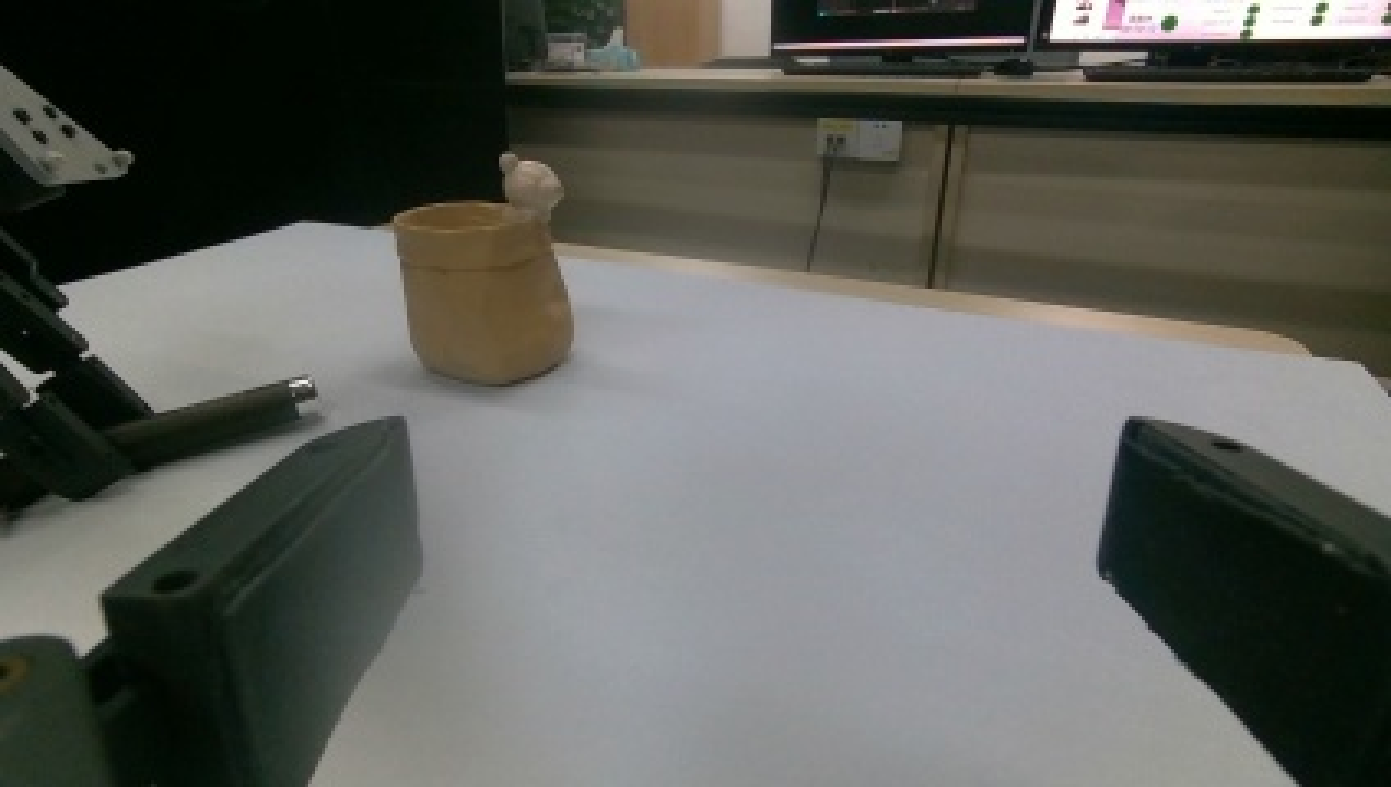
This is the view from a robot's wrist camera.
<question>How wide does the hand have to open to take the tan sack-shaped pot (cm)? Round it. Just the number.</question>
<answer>8</answer>
